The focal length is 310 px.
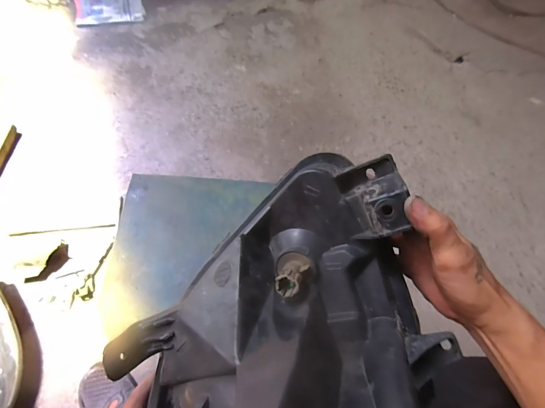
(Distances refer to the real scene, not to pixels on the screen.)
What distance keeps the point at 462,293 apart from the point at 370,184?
0.12 meters

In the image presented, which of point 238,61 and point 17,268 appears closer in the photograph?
point 17,268

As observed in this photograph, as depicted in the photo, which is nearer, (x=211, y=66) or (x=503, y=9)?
(x=211, y=66)

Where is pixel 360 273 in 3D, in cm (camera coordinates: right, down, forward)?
(8.6, 6.9, 30.9)

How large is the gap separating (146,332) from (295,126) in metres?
0.92

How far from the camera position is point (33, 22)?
4.096 ft

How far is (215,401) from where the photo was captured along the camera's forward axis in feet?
0.76

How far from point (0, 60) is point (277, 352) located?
1.57 meters

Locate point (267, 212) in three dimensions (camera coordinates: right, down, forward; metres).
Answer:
(-0.007, 0.009, 0.318)

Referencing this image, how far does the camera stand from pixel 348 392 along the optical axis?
0.820 ft

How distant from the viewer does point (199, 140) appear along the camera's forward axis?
3.307ft

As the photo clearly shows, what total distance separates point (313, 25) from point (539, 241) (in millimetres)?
1171

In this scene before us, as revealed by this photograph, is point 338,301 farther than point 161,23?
No

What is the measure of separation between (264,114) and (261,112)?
1.2 cm

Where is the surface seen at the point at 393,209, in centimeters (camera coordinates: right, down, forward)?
(10.3, 0.5, 27.3)

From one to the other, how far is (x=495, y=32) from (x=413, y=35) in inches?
15.81

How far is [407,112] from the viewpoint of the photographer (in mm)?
1147

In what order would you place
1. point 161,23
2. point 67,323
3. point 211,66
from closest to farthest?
point 67,323
point 211,66
point 161,23

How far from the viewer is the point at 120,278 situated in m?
0.70

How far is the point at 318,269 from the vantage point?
30.5 centimetres

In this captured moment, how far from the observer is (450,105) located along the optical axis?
1.18m

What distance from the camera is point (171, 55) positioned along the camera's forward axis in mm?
1209

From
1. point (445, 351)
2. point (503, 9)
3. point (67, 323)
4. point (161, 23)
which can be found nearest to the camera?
point (445, 351)
